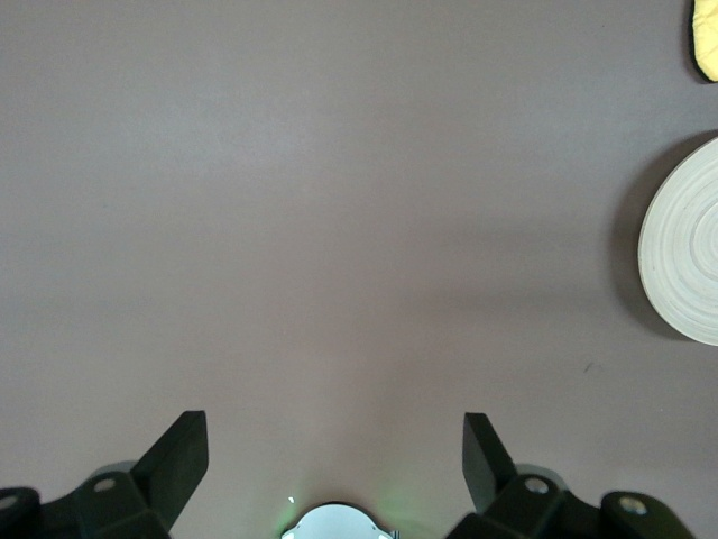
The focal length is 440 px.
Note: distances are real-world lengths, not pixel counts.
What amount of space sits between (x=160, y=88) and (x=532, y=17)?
495 millimetres

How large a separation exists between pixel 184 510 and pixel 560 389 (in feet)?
2.130

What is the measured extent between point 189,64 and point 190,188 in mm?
162

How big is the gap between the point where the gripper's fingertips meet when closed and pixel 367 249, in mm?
467

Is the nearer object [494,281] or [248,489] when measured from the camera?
[494,281]

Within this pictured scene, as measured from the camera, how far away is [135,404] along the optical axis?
68.9 cm

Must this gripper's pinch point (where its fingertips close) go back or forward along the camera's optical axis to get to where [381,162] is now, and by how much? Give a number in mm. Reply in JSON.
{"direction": "forward", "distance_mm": 428}

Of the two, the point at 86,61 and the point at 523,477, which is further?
the point at 86,61

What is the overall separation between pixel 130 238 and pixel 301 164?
0.897 feet

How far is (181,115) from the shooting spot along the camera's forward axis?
23.16 inches

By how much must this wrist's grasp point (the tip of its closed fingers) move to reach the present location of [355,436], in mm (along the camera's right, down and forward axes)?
(-2, 195, 526)

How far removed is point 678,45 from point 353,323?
0.563 meters

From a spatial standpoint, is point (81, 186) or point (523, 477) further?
point (81, 186)

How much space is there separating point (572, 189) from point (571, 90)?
129mm

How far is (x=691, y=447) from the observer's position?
26.71 inches

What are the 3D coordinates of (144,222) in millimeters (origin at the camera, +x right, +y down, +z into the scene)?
(-315, -74, 623)

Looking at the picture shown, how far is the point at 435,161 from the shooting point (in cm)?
59.1

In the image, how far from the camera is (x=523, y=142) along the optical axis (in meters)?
0.584

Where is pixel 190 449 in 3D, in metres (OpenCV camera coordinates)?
(-0.054, 0.055, 0.136)

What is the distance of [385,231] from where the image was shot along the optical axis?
614mm

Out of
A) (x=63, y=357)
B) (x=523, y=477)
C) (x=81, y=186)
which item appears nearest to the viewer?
(x=523, y=477)

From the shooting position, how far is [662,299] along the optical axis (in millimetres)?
595

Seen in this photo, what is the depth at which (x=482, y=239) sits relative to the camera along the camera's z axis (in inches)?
24.19

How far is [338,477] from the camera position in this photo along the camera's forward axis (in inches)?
27.87

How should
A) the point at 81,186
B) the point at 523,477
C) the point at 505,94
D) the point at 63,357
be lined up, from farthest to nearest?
the point at 63,357, the point at 81,186, the point at 505,94, the point at 523,477

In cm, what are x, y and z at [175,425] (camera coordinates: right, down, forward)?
(-5.9, 4.8, 13.7)

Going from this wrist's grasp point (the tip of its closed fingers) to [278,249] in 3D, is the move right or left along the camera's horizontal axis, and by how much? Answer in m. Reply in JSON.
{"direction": "left", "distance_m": 0.110}
